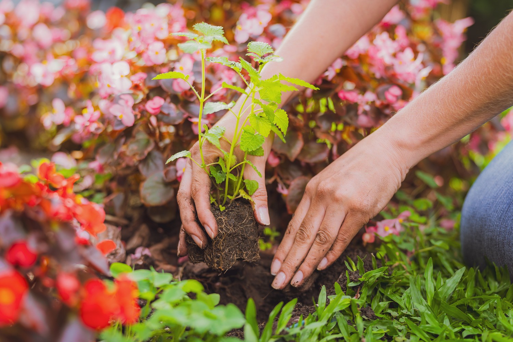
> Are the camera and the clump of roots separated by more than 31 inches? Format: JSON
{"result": false}
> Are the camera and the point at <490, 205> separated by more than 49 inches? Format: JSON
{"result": false}
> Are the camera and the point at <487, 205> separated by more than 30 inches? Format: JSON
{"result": false}
